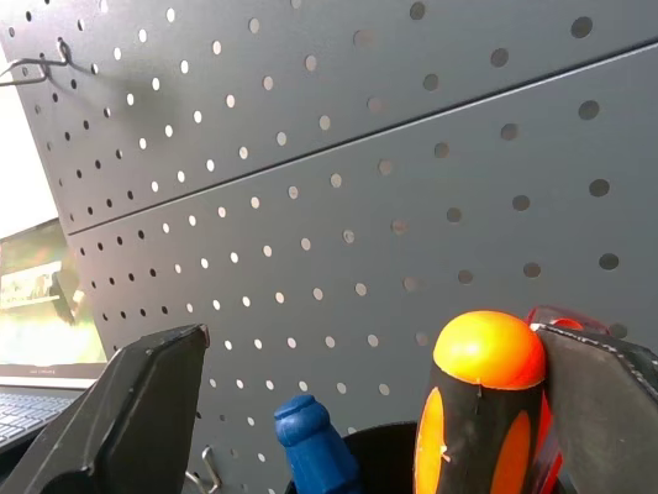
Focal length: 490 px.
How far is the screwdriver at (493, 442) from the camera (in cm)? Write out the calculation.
Real size ≈ 2.4 cm
Edge pixels: (419, 428), (535, 451)
Apparent size = √((535 − 419)² + (451 − 428)²) = 118 px
Depth = focal length × real size ÷ apparent size = 490 × 2.4 ÷ 118 = 10.0 cm
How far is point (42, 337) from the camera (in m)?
0.747
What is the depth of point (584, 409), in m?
0.084
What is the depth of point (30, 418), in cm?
56.1
